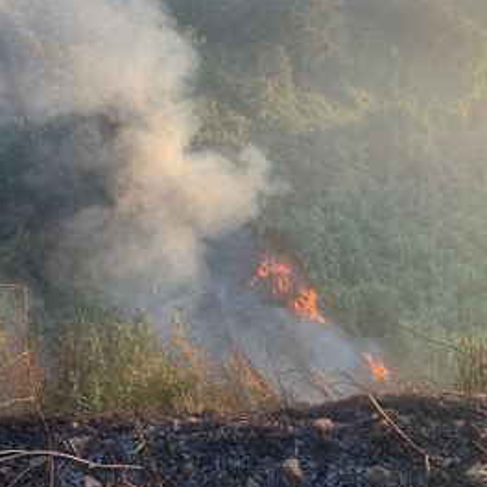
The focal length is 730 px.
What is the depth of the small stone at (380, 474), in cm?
231.2
